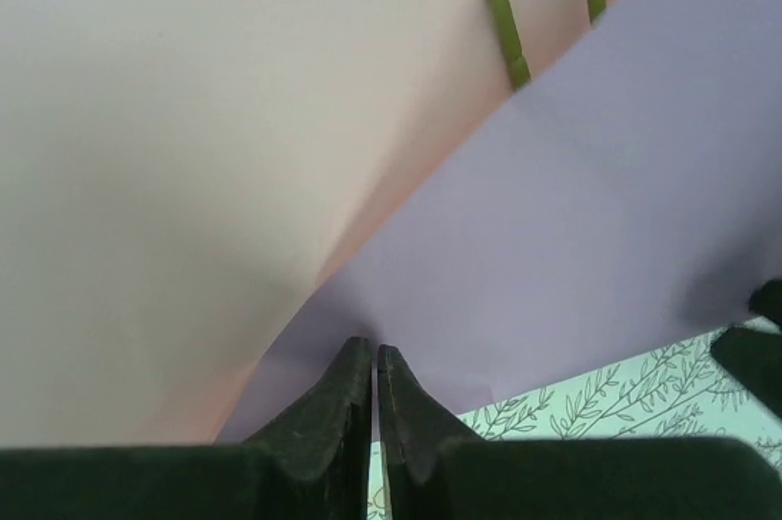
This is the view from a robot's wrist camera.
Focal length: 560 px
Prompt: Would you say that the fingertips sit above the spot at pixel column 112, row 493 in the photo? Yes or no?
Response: Yes

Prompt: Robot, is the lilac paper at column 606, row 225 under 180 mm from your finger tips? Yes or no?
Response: Yes

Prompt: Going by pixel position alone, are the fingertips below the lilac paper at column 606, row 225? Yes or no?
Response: Yes

